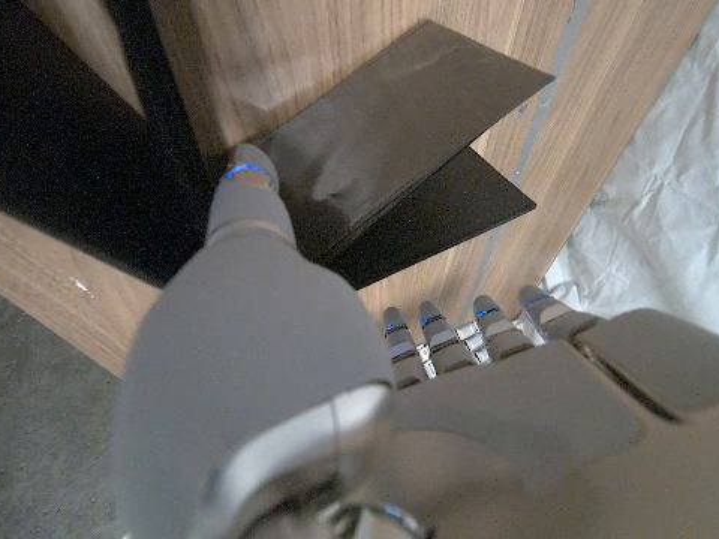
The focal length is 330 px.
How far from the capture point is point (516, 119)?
34.2 centimetres

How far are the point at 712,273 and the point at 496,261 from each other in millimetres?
305

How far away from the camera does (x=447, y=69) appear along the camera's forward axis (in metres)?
0.189

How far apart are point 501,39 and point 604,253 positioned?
51.8 centimetres

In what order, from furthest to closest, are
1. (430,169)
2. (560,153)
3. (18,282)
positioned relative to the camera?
1. (560,153)
2. (18,282)
3. (430,169)

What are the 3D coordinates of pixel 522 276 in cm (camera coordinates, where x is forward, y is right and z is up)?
(67.5, 34.8, -1.4)

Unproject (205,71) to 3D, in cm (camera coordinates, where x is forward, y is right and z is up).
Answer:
(19.7, -8.3, 10.0)

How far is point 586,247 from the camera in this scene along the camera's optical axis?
64.5 cm

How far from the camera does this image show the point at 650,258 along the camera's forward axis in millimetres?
516

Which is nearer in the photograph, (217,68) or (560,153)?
(217,68)

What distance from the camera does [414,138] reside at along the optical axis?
0.171 meters

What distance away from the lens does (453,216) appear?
7.87 inches

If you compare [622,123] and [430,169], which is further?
[622,123]

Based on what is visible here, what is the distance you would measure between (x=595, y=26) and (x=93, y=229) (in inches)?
16.47

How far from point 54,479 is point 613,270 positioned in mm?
1193

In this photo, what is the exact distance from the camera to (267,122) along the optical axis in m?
0.229

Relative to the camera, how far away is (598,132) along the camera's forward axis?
0.440m

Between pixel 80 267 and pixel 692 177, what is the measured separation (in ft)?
2.285

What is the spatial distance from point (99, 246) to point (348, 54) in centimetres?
18.6

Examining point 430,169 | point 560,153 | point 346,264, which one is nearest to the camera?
point 430,169

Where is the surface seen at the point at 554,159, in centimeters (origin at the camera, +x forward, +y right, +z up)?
(43.3, 26.7, 13.7)

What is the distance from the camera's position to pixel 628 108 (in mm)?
437
